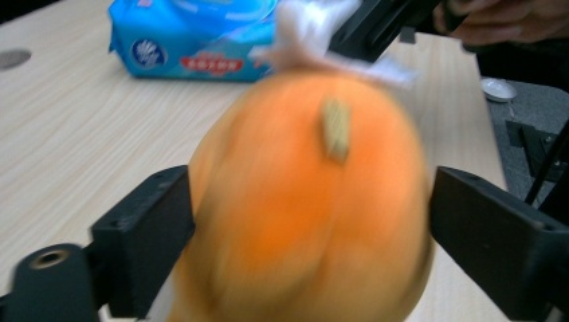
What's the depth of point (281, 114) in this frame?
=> 0.105 meters.
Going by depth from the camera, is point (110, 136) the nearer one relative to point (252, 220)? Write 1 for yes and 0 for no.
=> 0
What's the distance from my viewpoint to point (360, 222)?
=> 0.093 meters.
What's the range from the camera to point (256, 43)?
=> 0.269 meters.
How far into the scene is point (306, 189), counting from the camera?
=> 0.095 meters.
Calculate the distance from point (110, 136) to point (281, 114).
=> 0.207 meters.
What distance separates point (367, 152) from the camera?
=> 0.100 meters.
